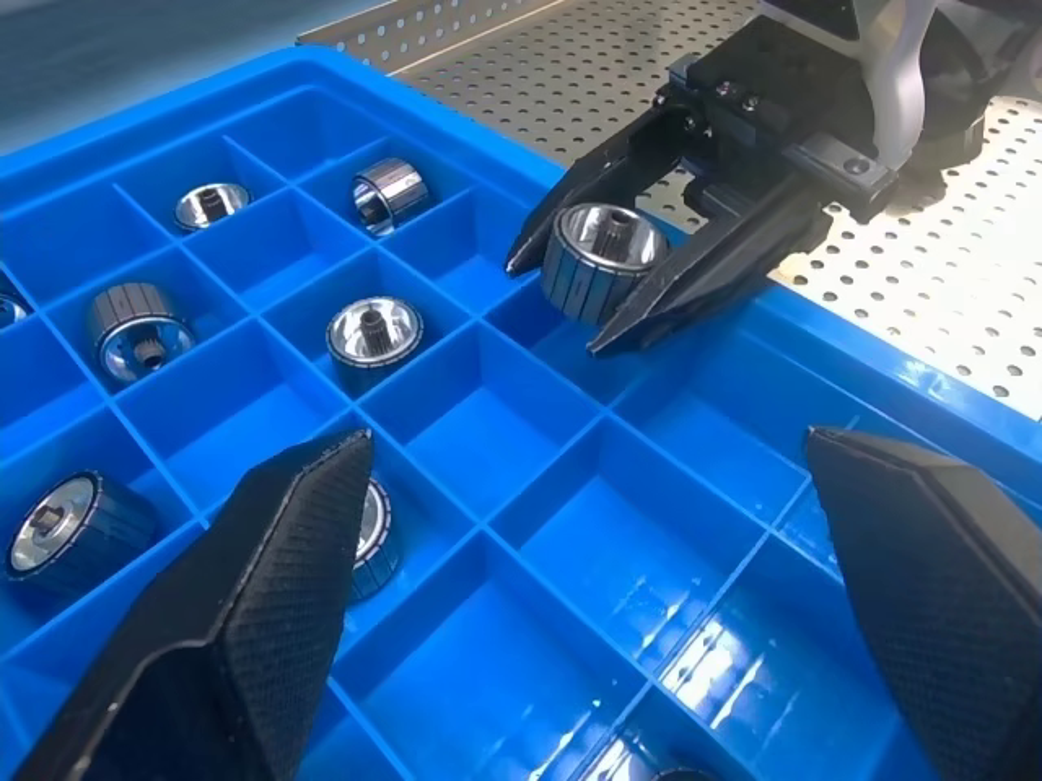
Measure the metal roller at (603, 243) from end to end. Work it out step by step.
Actual size ≈ 3.7 cm
Endpoints: (550, 301), (633, 212)
Size in pixels = √((633 - 550)² + (301 - 212)²) = 122 px
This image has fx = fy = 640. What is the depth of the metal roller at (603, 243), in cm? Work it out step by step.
Depth = focal length · actual size / size in pixels = 640 · 3.7 / 122 = 19.4 cm
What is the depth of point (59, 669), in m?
0.16
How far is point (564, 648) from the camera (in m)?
0.18
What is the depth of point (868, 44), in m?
0.16
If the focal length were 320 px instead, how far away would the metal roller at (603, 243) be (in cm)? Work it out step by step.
Depth = focal length · actual size / size in pixels = 320 · 3.7 / 122 = 9.7 cm
